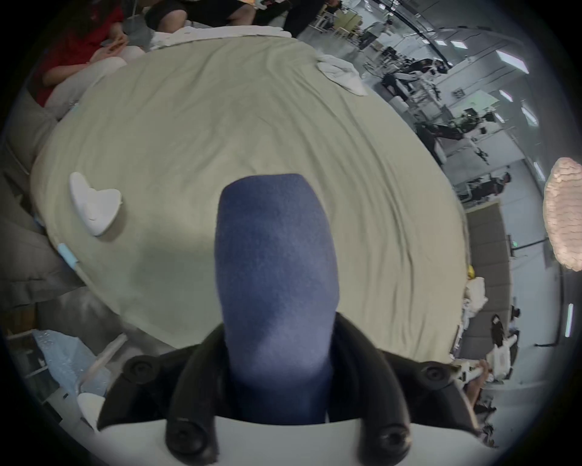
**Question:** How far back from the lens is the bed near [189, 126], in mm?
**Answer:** ~212 mm

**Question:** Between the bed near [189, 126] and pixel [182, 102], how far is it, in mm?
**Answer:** ~77 mm

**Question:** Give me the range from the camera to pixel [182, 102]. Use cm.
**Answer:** ~21.3 cm

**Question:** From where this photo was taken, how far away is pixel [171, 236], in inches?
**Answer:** ~7.0 in

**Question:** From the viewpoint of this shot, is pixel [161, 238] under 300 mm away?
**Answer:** Yes

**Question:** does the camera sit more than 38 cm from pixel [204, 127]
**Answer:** No

